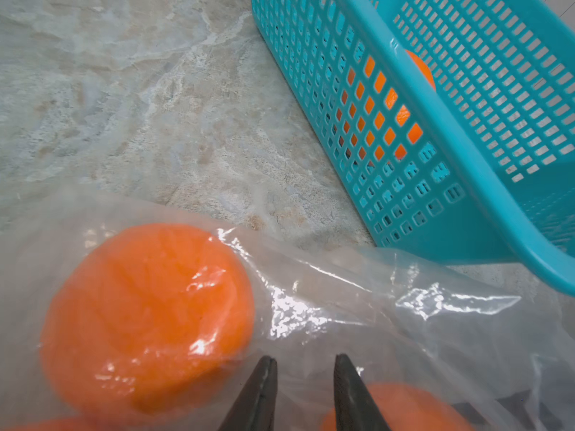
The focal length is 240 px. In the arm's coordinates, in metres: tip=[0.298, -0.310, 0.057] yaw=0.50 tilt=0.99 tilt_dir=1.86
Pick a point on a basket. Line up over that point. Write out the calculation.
Basket: at (514, 171)
Going straight down, the gripper lands at: (278, 362)
Gap right in the image ≈ 0.244 m
Gap up in the image ≈ 0.169 m
Image right, in the arm's axes = (cos(yaw), sin(yaw)) = (cos(0.50), sin(0.50)) = (0.878, 0.479)
Image up, in the arm's axes = (-sin(yaw), cos(yaw)) = (-0.479, 0.878)
Move = gap right × image right + gap up × image up = 0.244 × (0.878, 0.479) + 0.169 × (-0.479, 0.878) = (0.133, 0.265) m
New position = tip + move = (0.298, -0.310) + (0.133, 0.265) = (0.431, -0.045) m
Distance to move = √(0.133² + 0.265²) = 0.297 m
Lined up already (within 0.02 m)? 0.297 ≥ 0.02, so no
